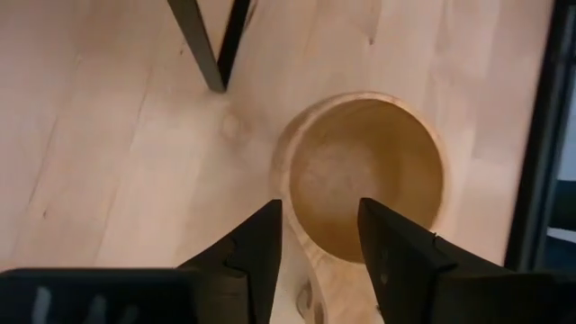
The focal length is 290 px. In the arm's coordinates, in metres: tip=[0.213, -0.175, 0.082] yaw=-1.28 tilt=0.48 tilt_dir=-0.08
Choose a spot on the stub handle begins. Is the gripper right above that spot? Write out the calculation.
Stub handle begins: pixel (301, 243)
Where the gripper would land: (301, 211)
Offset right in the image ≈ 0.001 m
Offset up in the image ≈ -0.016 m
Image right, in the arm's axes = (cos(yaw), sin(yaw)) = (cos(-1.28), sin(-1.28)) = (0.287, -0.958)
Image up, in the arm's axes = (-sin(yaw), cos(yaw)) = (0.958, 0.287)
Move = offset right × image right + offset up × image up = 0.001 × (0.287, -0.958) + (-0.016) × (0.958, 0.287) = (-0.015, -0.006) m
Goal = tip + move = (0.213, -0.175) + (-0.015, -0.006) = (0.198, -0.181) m
Distance to move = √((-0.015)² + (-0.006)²) = 0.016 m
Lined up (within 0.02 m)? 0.016 < 0.02, so yes
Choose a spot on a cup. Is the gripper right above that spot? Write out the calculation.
Cup: pixel (364, 171)
Where the gripper would land: (301, 211)
Offset right in the image ≈ 0.056 m
Offset up in the image ≈ 0.023 m
Image right, in the arm's axes = (cos(yaw), sin(yaw)) = (cos(-1.28), sin(-1.28)) = (0.287, -0.958)
Image up, in the arm's axes = (-sin(yaw), cos(yaw)) = (0.958, 0.287)
Move = offset right × image right + offset up × image up = 0.056 × (0.287, -0.958) + 0.023 × (0.958, 0.287) = (0.038, -0.047) m
Goal = tip + move = (0.213, -0.175) + (0.038, -0.047) = (0.251, -0.222) m
Distance to move = √(0.038² + (-0.047)²) = 0.060 m
Lined up (within 0.02 m)? 0.060 ≥ 0.02, so no
